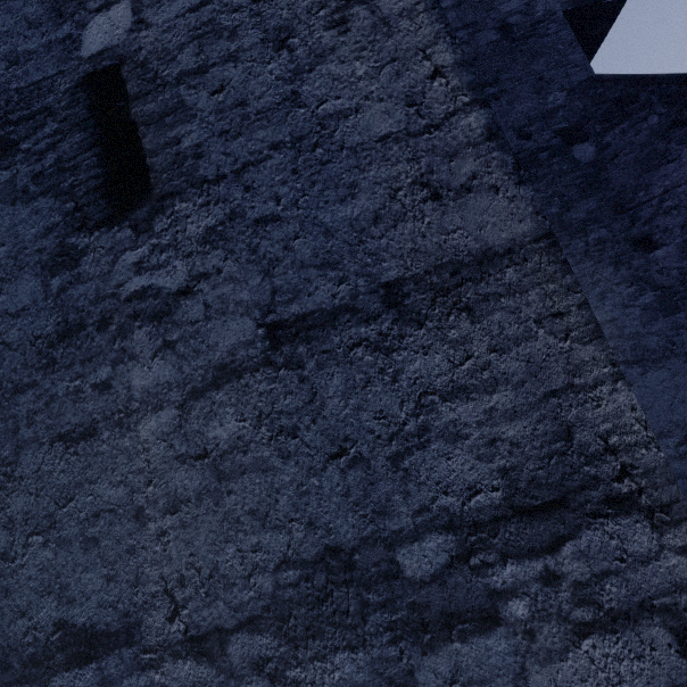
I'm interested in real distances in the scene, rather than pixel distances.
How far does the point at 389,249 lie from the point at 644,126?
3744 mm

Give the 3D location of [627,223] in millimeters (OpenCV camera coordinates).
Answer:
(2894, -1225, 3672)

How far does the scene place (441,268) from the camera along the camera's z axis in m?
1.48

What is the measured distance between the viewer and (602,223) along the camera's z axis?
3.71 m

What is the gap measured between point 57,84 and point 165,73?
0.62 meters

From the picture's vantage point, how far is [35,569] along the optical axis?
5.18 ft

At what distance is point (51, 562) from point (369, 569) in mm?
1357

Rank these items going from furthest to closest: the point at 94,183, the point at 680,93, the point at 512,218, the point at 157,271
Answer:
1. the point at 680,93
2. the point at 94,183
3. the point at 157,271
4. the point at 512,218

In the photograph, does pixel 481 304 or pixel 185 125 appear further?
pixel 185 125

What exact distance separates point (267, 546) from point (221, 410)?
571mm

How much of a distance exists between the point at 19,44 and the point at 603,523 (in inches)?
140

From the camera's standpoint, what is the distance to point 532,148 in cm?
392

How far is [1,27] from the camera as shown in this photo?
2017 millimetres

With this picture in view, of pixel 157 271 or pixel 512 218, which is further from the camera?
pixel 157 271

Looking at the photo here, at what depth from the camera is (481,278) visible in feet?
4.75

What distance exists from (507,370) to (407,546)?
0.76 m

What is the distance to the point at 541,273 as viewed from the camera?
142cm

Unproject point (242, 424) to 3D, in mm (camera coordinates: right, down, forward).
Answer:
(-419, 338, 1522)

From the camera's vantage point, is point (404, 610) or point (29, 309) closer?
point (404, 610)

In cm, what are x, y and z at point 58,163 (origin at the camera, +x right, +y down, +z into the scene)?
(-143, -91, 184)

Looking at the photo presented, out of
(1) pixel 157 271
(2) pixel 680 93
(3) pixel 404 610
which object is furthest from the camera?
(2) pixel 680 93

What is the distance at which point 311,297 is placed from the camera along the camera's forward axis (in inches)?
60.9

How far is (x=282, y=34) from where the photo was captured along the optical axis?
1.74 meters
